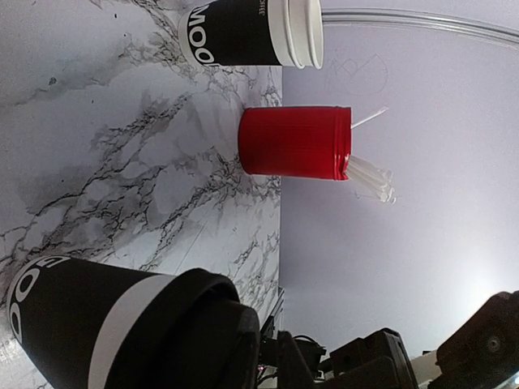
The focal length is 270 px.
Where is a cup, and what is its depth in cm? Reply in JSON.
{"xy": [287, 141], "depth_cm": 35.8}
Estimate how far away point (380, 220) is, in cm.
62.6
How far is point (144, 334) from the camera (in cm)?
6.4
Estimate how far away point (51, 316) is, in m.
0.07
